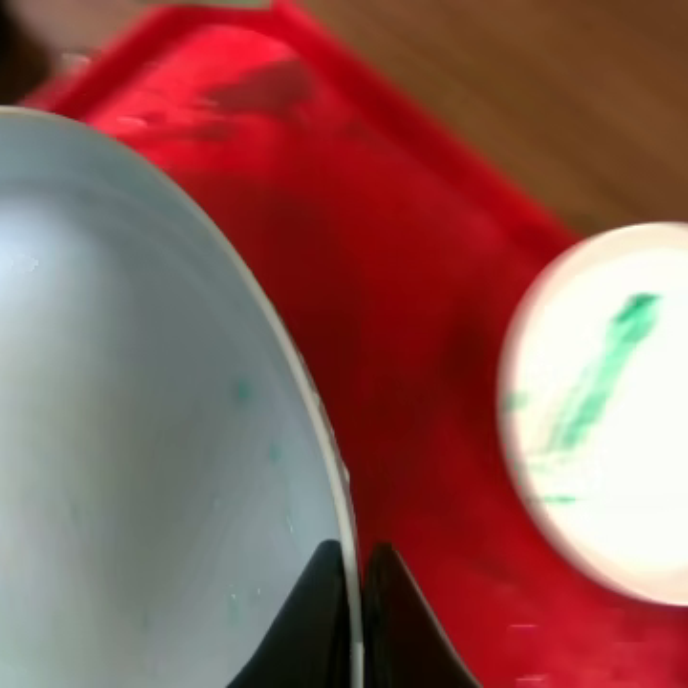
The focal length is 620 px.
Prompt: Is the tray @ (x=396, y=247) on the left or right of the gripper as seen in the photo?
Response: right

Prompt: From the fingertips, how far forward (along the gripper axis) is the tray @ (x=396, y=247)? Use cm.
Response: 24.1 cm

